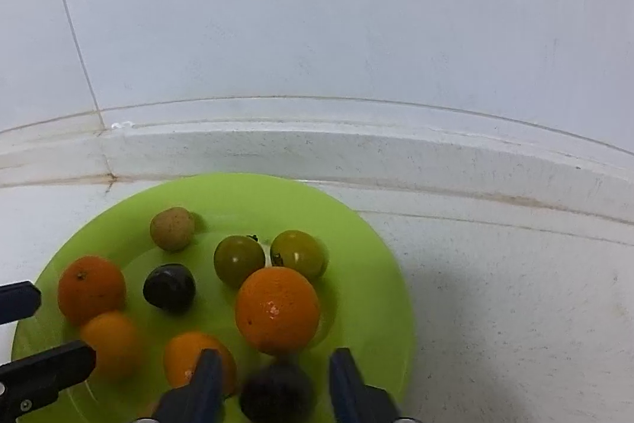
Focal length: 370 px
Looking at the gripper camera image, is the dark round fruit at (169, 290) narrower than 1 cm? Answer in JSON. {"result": false}
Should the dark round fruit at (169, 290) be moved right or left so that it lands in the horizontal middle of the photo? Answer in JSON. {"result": "right"}
